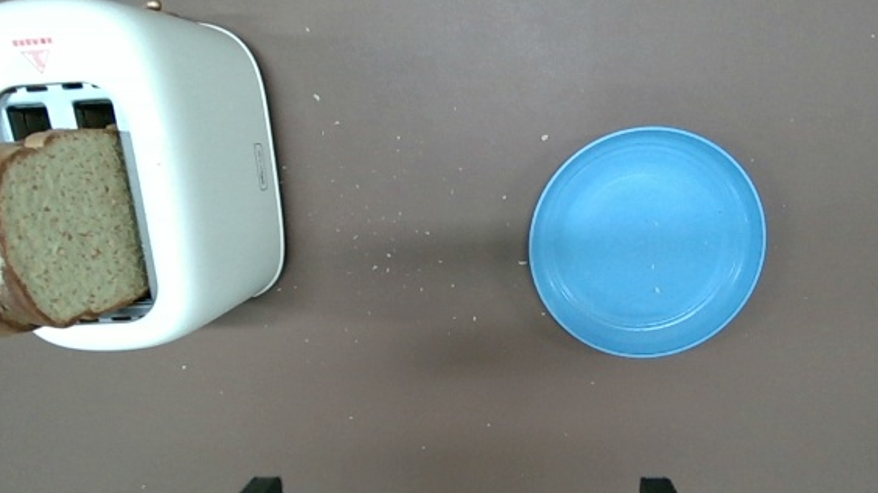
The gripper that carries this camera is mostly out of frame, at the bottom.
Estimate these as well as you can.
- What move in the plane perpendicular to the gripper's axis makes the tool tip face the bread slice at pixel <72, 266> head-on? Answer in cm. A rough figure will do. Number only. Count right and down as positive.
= [-23, -4]
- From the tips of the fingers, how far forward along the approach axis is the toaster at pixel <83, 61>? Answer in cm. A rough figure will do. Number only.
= 20
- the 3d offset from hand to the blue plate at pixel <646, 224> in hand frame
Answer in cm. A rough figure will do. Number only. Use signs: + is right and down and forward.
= [13, -6, 36]
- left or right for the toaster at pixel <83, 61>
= left
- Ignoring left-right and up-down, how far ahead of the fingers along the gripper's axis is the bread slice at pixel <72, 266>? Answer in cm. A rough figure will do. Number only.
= 18
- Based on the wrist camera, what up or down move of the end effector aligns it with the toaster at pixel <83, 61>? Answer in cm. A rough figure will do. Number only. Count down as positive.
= -16
